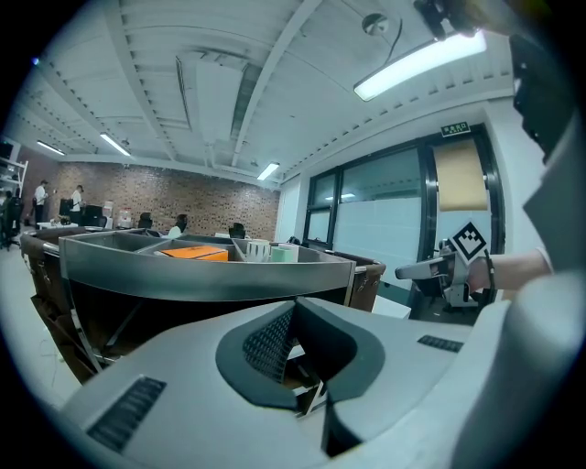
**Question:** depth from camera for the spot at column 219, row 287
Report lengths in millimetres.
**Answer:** Approximately 228 mm.

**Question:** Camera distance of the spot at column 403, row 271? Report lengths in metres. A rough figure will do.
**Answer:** Roughly 0.22 m from the viewpoint.

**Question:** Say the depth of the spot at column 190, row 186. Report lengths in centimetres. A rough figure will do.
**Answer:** About 324 cm from the camera.

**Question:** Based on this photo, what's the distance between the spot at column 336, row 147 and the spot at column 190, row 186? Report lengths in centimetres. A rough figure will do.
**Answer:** The distance is about 381 cm.

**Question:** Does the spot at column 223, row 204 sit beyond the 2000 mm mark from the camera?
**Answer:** Yes

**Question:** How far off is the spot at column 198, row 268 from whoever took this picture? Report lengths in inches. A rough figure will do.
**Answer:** Roughly 8 in.

